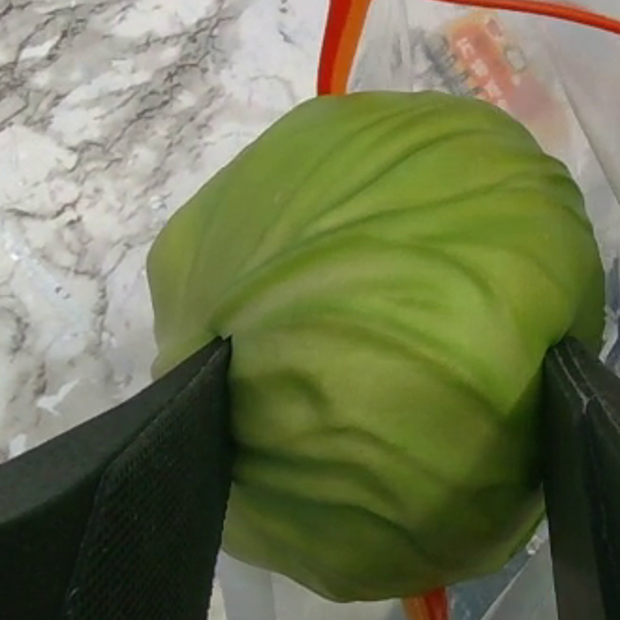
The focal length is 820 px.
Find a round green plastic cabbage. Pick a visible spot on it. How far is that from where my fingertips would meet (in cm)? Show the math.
Where the fingertips would meet: pixel (390, 354), depth ~ 14.9 cm
Round green plastic cabbage: pixel (378, 243), depth ~ 13.0 cm
Forward = object depth - fingertip depth = 13.0 - 14.9 = -1.9 cm
Right of the fingertips ~ -0.1 cm
Down from the fingertips ~ -2.0 cm
Distance = sqrt(forward**2 + right**2 + down**2) = sqrt((-1.9)**2 + (-0.1)**2 + (-2.0)**2) = 2.8 cm
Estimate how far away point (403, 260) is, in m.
0.127
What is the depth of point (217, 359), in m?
0.127
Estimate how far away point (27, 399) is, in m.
0.311
